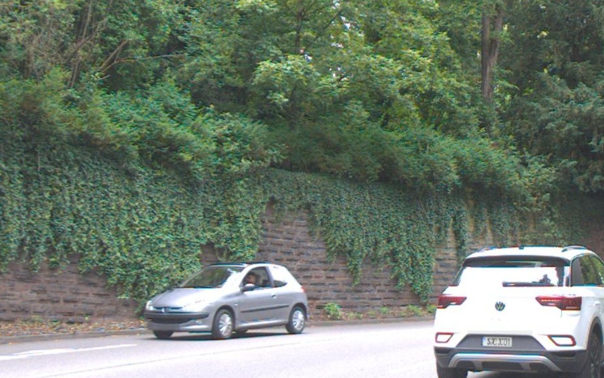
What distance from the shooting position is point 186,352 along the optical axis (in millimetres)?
16487

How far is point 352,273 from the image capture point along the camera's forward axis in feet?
96.9

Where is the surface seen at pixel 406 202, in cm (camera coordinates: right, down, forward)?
(307, 38, 3155)

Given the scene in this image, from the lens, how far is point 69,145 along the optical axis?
74.7ft

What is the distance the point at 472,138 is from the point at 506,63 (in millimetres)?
7627

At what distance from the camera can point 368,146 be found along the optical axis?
30.6m

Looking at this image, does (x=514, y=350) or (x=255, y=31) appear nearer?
(x=514, y=350)

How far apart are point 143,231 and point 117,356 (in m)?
8.28

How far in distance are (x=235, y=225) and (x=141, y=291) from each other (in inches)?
134

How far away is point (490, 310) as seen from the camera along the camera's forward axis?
435 inches

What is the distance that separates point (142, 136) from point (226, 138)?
2.76 m

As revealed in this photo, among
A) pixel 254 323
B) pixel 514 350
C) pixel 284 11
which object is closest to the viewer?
pixel 514 350

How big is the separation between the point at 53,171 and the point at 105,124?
5.48ft

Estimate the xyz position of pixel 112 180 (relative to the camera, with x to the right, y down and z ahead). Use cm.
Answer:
(-410, -15, 2354)

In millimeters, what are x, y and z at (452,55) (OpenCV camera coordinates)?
(4836, -4093, 34793)

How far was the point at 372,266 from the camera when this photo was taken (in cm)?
3019

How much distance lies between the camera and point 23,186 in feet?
70.3

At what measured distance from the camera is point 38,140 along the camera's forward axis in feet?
71.7

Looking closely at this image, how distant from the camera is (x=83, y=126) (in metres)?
22.5

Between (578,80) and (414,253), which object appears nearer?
(414,253)

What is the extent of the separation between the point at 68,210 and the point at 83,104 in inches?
92.7

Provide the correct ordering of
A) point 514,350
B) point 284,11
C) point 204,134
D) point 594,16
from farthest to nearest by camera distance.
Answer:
point 594,16 → point 284,11 → point 204,134 → point 514,350
